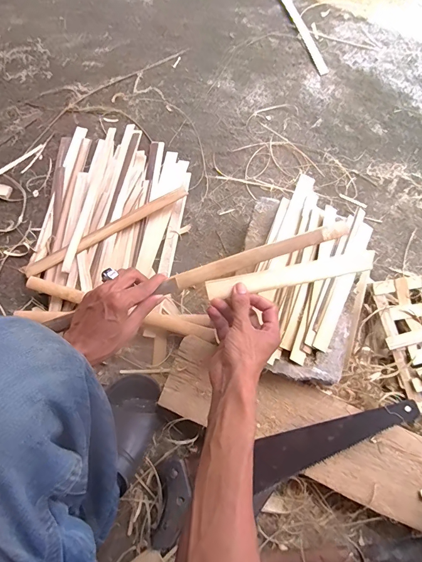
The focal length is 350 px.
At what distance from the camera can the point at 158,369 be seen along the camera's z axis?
2.038 feet

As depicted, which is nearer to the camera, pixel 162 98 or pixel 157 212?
pixel 157 212

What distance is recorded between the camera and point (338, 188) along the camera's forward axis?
0.722m

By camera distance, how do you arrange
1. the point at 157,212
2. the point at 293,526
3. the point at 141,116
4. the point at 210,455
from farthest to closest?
the point at 141,116 → the point at 157,212 → the point at 293,526 → the point at 210,455

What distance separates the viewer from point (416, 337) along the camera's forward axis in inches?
24.03

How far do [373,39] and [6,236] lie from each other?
0.935 m

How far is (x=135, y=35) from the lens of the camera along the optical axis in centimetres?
80.7

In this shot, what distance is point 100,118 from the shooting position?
75.2cm

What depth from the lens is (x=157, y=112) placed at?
0.760 m

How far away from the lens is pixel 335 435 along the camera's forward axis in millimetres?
540

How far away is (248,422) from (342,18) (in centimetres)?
95.7

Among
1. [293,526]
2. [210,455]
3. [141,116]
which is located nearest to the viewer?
[210,455]

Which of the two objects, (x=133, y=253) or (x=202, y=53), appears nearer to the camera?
(x=133, y=253)

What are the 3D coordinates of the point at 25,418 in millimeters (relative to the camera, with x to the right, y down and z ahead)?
(-102, 75, 189)

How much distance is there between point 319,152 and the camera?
2.443 feet

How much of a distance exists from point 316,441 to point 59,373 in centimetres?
45.0

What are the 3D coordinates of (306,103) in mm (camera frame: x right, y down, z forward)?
(210, -394, 779)

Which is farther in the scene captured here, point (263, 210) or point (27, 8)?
point (27, 8)

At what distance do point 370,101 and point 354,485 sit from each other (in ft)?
2.493

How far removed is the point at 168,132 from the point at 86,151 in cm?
18.1

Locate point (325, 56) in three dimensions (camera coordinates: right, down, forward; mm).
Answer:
(264, -519, 810)

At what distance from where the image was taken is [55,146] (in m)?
0.734

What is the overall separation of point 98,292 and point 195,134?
0.478 m
